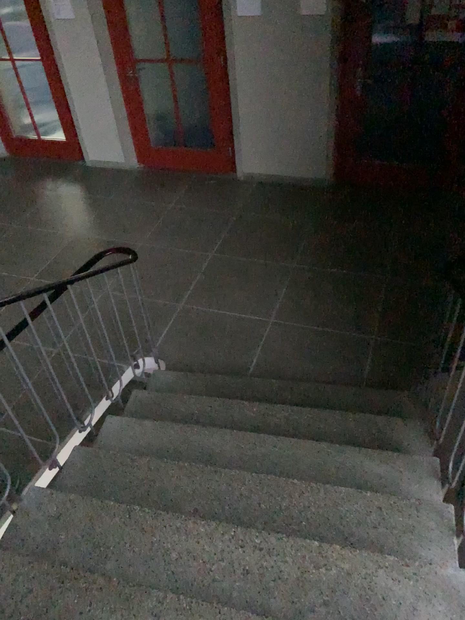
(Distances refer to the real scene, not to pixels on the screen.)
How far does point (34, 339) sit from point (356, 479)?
1.57m

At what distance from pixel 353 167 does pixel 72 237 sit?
8.99 ft

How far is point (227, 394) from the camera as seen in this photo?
9.90 ft

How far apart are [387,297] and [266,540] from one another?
2.44 meters

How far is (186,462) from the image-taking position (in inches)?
90.3

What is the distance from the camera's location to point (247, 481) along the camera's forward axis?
2.15m

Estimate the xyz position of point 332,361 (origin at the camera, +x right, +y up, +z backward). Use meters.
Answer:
(0.66, -0.38, -3.38)

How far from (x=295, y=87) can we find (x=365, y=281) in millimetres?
1896

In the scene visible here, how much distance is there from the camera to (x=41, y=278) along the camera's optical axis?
4.22m

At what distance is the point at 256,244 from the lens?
4.48 m

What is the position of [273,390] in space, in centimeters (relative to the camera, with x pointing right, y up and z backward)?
(25, -51, -307)

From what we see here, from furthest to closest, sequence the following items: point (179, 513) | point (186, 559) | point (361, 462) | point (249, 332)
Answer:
point (249, 332) → point (361, 462) → point (179, 513) → point (186, 559)

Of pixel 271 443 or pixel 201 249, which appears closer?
pixel 271 443

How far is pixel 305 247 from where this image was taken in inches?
173

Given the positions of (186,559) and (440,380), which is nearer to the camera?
(186,559)

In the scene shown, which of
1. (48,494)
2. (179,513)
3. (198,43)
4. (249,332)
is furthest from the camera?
(198,43)

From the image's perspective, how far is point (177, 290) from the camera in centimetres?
409

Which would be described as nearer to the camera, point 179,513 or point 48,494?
point 179,513

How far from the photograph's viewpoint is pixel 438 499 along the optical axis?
211 centimetres

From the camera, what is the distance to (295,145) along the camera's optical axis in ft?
16.1

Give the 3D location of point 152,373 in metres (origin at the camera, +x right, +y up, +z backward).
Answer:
(-0.51, -0.45, -3.36)

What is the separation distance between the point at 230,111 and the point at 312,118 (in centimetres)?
80

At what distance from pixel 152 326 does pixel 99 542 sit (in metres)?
2.08
